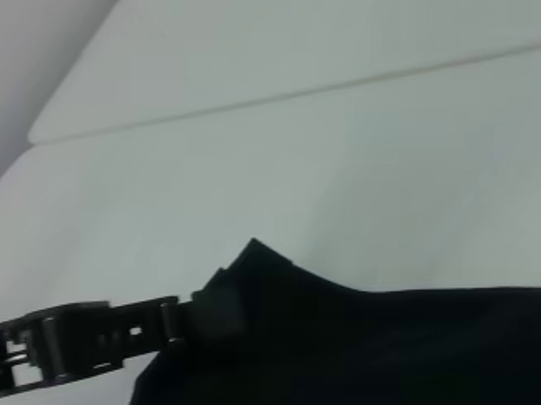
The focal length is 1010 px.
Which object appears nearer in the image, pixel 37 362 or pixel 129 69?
pixel 37 362

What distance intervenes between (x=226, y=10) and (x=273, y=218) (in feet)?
0.860

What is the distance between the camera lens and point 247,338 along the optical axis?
0.422m

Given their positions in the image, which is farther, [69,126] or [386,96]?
[69,126]

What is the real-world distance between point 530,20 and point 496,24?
0.020 meters

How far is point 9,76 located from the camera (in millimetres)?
868

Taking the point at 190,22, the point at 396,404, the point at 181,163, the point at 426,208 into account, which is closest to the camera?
the point at 396,404

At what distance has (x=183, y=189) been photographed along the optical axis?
57.9 cm

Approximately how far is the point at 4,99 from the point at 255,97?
350 millimetres

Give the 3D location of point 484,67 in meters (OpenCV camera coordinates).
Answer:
(0.096, -0.060, 0.455)

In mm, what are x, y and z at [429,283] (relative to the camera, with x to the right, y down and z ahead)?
(61, 31, 384)

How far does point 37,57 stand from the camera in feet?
2.897

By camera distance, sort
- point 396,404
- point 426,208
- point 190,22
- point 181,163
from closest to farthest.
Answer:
point 396,404
point 426,208
point 181,163
point 190,22

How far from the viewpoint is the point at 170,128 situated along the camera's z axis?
0.650 metres

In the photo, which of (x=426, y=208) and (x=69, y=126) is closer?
(x=426, y=208)

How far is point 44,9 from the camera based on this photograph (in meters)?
0.884

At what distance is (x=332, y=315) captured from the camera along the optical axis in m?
0.404

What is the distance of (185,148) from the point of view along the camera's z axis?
2.011 feet

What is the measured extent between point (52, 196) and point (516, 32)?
37.0 cm

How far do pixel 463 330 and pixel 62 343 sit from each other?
0.138 metres

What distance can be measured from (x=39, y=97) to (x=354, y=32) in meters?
0.405

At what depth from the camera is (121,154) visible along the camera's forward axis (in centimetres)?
67.5

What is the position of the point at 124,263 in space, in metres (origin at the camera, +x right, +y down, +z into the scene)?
(-0.081, 0.034, 0.567)
